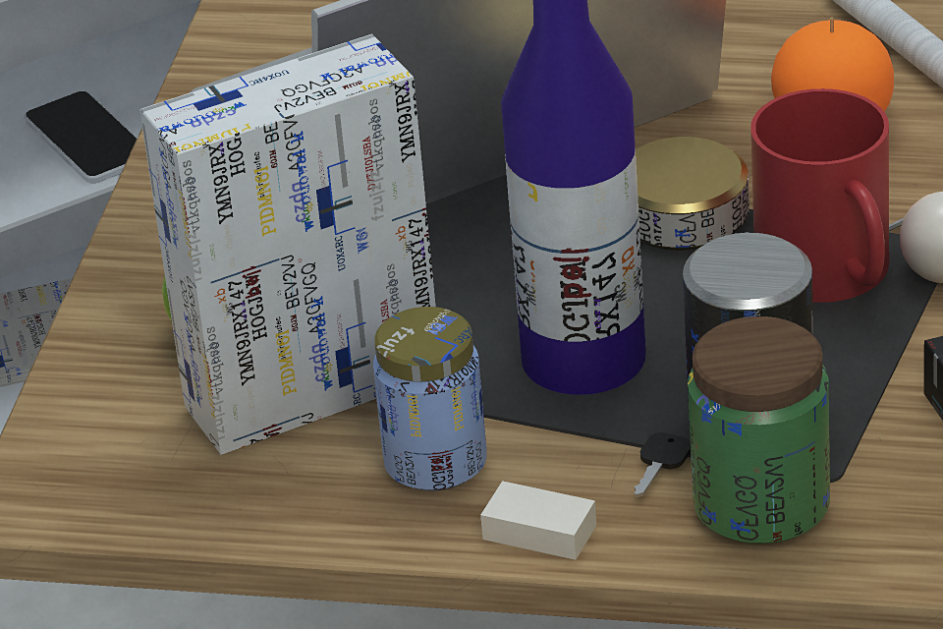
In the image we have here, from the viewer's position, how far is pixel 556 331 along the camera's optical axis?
6.780 ft

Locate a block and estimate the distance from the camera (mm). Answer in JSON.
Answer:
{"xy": [538, 520], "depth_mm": 1975}

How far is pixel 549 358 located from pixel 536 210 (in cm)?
10.7

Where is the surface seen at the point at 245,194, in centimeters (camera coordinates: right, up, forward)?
(-12.9, 6.8, 197.7)

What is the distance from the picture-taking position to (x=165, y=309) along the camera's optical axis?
214.9 centimetres

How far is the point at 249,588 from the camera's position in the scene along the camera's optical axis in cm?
200.4

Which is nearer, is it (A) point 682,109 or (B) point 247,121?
(B) point 247,121

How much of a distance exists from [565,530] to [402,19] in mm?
363

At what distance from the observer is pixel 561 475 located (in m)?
2.035

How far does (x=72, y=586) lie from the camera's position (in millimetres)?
3163

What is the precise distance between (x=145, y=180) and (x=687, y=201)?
0.376 meters

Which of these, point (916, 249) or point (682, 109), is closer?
point (916, 249)

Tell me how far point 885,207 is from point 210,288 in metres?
0.429

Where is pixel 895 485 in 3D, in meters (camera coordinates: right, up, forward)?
(0.244, -0.098, 2.006)

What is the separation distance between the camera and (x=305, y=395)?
207.4 cm

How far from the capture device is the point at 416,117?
2005 mm

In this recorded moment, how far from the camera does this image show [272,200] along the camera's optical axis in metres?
1.988

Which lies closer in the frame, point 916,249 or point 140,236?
point 916,249
